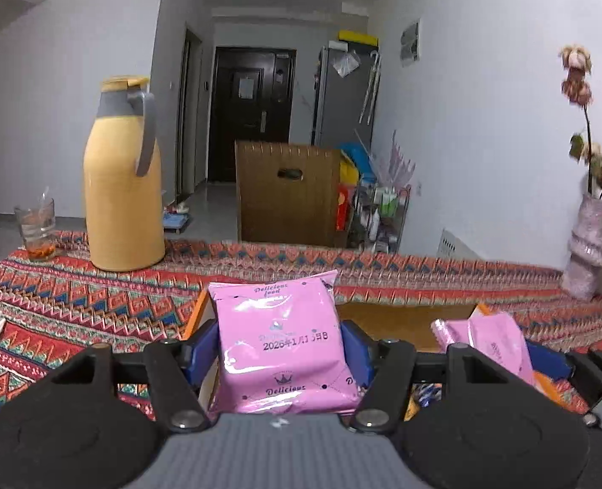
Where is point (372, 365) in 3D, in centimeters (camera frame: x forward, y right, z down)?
(10.6, 2.6, 4.3)

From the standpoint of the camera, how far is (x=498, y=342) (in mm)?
166

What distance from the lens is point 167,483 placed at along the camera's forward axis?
0.037 meters

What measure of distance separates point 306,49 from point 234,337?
4806 millimetres

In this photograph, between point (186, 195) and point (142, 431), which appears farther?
point (186, 195)

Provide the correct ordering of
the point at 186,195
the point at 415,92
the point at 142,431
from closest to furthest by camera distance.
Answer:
the point at 142,431 < the point at 415,92 < the point at 186,195

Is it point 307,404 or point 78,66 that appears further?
point 78,66

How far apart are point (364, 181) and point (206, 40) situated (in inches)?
118.55

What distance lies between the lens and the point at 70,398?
0.051m

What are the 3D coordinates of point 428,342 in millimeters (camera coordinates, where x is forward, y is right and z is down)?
(354, 159, 119)

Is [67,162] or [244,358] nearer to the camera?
[244,358]

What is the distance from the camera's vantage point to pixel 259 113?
435.0cm

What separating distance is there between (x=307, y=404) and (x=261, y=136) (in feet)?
15.426

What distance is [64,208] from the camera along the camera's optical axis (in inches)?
94.80

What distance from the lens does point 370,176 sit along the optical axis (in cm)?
245.0

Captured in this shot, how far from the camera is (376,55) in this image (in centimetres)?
256.9

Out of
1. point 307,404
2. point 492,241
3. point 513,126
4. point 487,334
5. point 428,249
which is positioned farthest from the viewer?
point 428,249

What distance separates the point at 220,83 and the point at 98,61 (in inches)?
92.95

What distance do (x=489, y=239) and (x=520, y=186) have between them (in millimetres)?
272

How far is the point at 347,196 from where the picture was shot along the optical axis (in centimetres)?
191.3

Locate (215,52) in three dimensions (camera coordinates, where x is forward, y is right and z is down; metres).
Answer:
(3.912, -1.204, -2.836)

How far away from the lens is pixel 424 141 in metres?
1.773

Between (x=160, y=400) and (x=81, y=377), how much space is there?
0.115 ft
